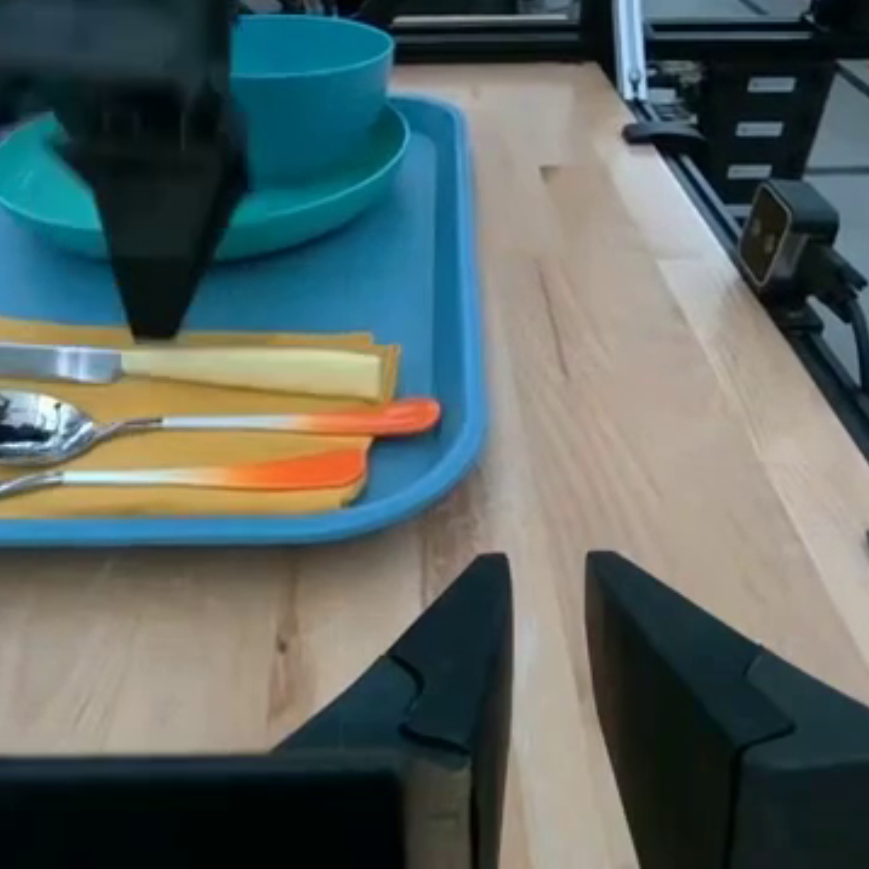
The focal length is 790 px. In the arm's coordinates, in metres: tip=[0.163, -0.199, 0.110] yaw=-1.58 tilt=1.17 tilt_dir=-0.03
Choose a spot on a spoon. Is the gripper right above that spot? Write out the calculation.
Spoon: at (173, 426)
Where the gripper would land: below the picture
Offset right in the picture ≈ -0.124 m
Offset up in the picture ≈ 0.169 m
Picture right, in the arm's axes = (cos(yaw), sin(yaw)) = (cos(-1.58), sin(-1.58)) = (-0.009, -1.000)
Picture up, in the arm's axes = (-sin(yaw), cos(yaw)) = (1.000, -0.009)
Move = offset right * picture right + offset up * picture up = -0.124 * (-0.009, -1.000) + 0.169 * (1.000, -0.009) = (0.170, 0.122) m
New position = tip + move = (0.163, -0.199) + (0.170, 0.122) = (0.333, -0.077) m
Distance to move = sqrt(0.170^2 + 0.122^2) = 0.209 m
Lined up (within 0.02 m)? 0.209 >= 0.02, so no
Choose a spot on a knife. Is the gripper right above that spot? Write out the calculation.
Knife: at (246, 367)
Where the gripper would land: below the picture
Offset right in the picture ≈ -0.101 m
Offset up in the picture ≈ 0.201 m
Picture right, in the arm's axes = (cos(yaw), sin(yaw)) = (cos(-1.58), sin(-1.58)) = (-0.009, -1.000)
Picture up, in the arm's axes = (-sin(yaw), cos(yaw)) = (1.000, -0.009)
Move = offset right * picture right + offset up * picture up = -0.101 * (-0.009, -1.000) + 0.201 * (1.000, -0.009) = (0.202, 0.099) m
New position = tip + move = (0.163, -0.199) + (0.202, 0.099) = (0.365, -0.100) m
Distance to move = sqrt(0.202^2 + 0.099^2) = 0.225 m
Lined up (within 0.02 m)? 0.225 >= 0.02, so no
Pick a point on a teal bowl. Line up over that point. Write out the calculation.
Teal bowl: at (319, 95)
Where the gripper would land: below the picture
Offset right in the picture ≈ -0.093 m
Offset up in the picture ≈ 0.386 m
Picture right, in the arm's axes = (cos(yaw), sin(yaw)) = (cos(-1.58), sin(-1.58)) = (-0.009, -1.000)
Picture up, in the arm's axes = (-sin(yaw), cos(yaw)) = (1.000, -0.009)
Move = offset right * picture right + offset up * picture up = -0.093 * (-0.009, -1.000) + 0.386 * (1.000, -0.009) = (0.387, 0.090) m
New position = tip + move = (0.163, -0.199) + (0.387, 0.090) = (0.550, -0.109) m
Distance to move = sqrt(0.387^2 + 0.090^2) = 0.397 m
Lined up before moving (within 0.02 m)? 0.397 >= 0.02, so no
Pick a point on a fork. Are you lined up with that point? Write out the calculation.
Fork: at (231, 474)
Where the gripper would land: below the picture
Offset right in the picture ≈ -0.092 m
Offset up in the picture ≈ 0.138 m
Picture right, in the arm's axes = (cos(yaw), sin(yaw)) = (cos(-1.58), sin(-1.58)) = (-0.009, -1.000)
Picture up, in the arm's axes = (-sin(yaw), cos(yaw)) = (1.000, -0.009)
Move = offset right * picture right + offset up * picture up = -0.092 * (-0.009, -1.000) + 0.138 * (1.000, -0.009) = (0.139, 0.091) m
New position = tip + move = (0.163, -0.199) + (0.139, 0.091) = (0.302, -0.108) m
Distance to move = sqrt(0.139^2 + 0.091^2) = 0.166 m
Lined up (within 0.02 m)? 0.166 >= 0.02, so no
